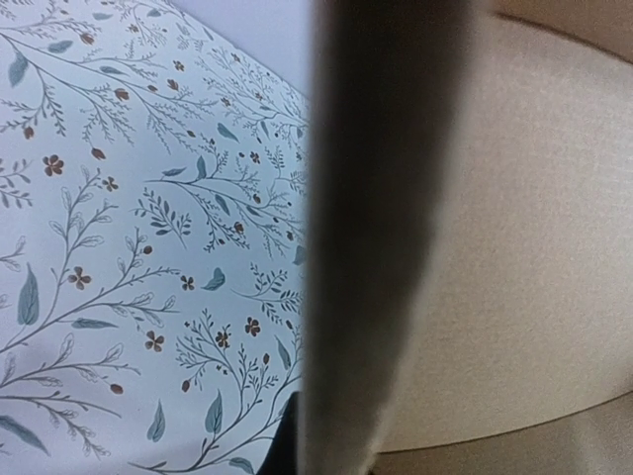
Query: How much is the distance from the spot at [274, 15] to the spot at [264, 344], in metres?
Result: 0.46
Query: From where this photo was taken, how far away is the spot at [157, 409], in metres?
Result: 0.17
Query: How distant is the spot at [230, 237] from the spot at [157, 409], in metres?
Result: 0.16
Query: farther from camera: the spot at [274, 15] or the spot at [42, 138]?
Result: spot at [274, 15]
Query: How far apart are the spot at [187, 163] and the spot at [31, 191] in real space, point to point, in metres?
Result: 0.15
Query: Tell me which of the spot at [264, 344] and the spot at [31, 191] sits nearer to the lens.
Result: spot at [31, 191]
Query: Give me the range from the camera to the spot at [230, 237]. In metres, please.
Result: 0.30
